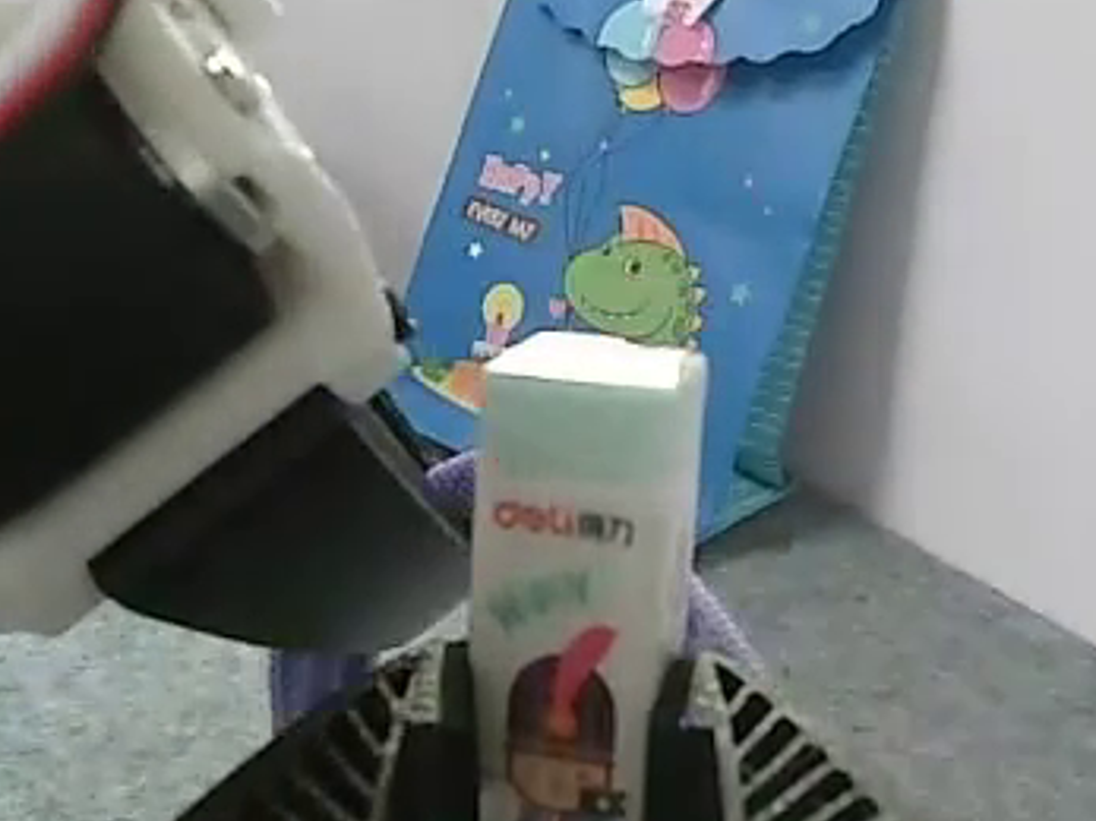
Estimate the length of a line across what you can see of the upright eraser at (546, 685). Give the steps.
Physical span ~ 1.6 cm
Edges: (471, 680), (657, 694)
Span in pixels = sqrt((657 - 471)**2 + (694 - 680)**2) = 187 px
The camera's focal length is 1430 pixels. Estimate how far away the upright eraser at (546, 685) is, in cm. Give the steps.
Depth = focal length * physical span / span in pixels = 1430 * 1.6 / 187 = 12.2 cm
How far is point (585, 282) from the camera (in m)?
0.623
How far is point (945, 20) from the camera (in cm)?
57.5
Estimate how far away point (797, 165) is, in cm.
58.1
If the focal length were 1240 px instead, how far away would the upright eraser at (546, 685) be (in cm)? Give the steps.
Depth = focal length * physical span / span in pixels = 1240 * 1.6 / 187 = 10.6 cm
